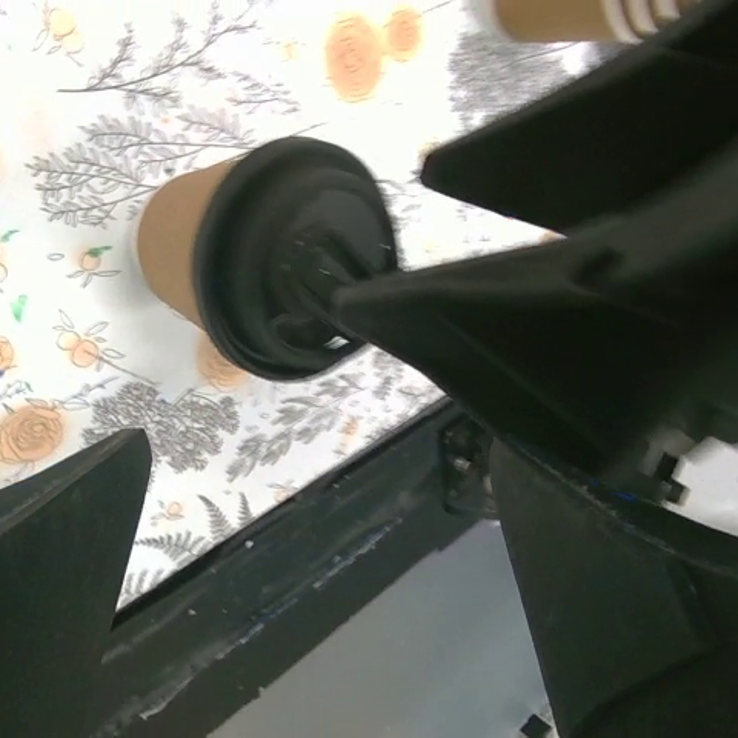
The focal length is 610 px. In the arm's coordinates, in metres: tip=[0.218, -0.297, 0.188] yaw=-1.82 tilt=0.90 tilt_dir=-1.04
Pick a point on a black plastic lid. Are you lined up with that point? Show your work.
Black plastic lid: pixel (295, 229)
Going straight down, the gripper lands at: (73, 334)
Offset right in the image ≈ 0.041 m
Offset up in the image ≈ 0.049 m
Image right, in the arm's axes = (cos(yaw), sin(yaw)) = (cos(-1.82), sin(-1.82)) = (-0.247, -0.969)
Image up, in the arm's axes = (-sin(yaw), cos(yaw)) = (0.969, -0.247)
Move = offset right × image right + offset up × image up = 0.041 × (-0.247, -0.969) + 0.049 × (0.969, -0.247) = (0.037, -0.052) m
New position = tip + move = (0.218, -0.297) + (0.037, -0.052) = (0.255, -0.349) m
Distance to move = √(0.037² + (-0.052)²) = 0.064 m
Lined up (within 0.02 m)? 0.064 ≥ 0.02, so no
